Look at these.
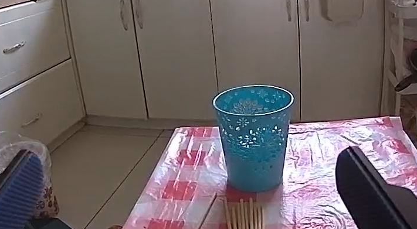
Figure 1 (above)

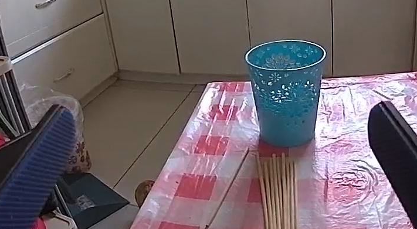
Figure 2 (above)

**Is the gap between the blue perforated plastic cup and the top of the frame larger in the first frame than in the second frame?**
yes

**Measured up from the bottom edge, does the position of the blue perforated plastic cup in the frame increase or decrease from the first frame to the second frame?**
increase

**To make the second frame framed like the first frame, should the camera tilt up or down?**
up

